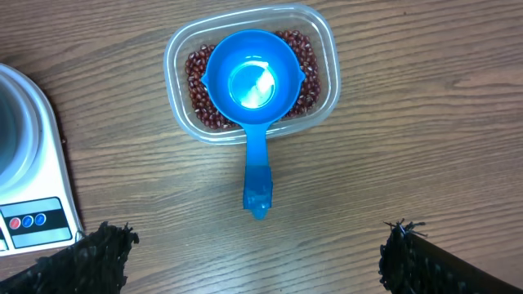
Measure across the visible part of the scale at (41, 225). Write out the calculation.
Actual size ≈ 18.4 cm
Opposite edges: (40, 90), (40, 249)
Size in pixels = 249 - 90 = 159 px
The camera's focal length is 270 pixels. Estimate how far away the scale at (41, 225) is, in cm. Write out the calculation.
Depth = focal length · actual size / size in pixels = 270 · 18.4 / 159 = 31.2 cm
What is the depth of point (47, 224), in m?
0.301
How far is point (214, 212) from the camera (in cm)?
32.4
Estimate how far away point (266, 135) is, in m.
0.252
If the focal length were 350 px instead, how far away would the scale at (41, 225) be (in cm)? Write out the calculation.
Depth = focal length · actual size / size in pixels = 350 · 18.4 / 159 = 40.5 cm
